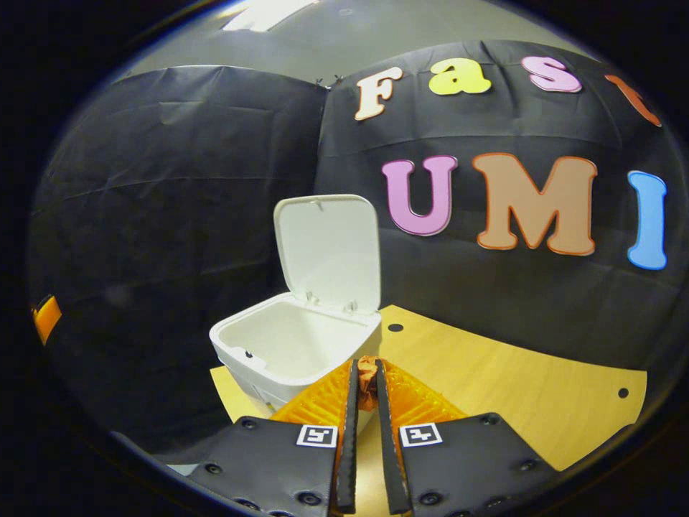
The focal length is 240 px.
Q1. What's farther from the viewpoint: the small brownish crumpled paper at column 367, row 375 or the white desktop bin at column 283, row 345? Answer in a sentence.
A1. Of the small brownish crumpled paper at column 367, row 375 and the white desktop bin at column 283, row 345, the more remote from the camera is the white desktop bin.

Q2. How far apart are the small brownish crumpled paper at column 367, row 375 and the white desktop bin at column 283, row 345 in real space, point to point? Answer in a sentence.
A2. The real-world distance between the small brownish crumpled paper at column 367, row 375 and the white desktop bin at column 283, row 345 is approximately 322 millimetres.

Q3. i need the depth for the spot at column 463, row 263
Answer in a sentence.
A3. From where the picture was taken, the spot at column 463, row 263 is about 717 millimetres away.

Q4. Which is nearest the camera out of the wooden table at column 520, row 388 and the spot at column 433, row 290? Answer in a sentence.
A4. Of the wooden table at column 520, row 388 and the spot at column 433, row 290, the one in front from the camera's view is the wooden table at column 520, row 388.

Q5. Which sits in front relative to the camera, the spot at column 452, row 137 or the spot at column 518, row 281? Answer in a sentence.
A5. Comparing the spot at column 452, row 137 and the spot at column 518, row 281, the smaller distance from the camera belongs to the spot at column 518, row 281.

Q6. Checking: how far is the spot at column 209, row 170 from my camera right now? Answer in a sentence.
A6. The picture puts the spot at column 209, row 170 at a depth of 928 millimetres.

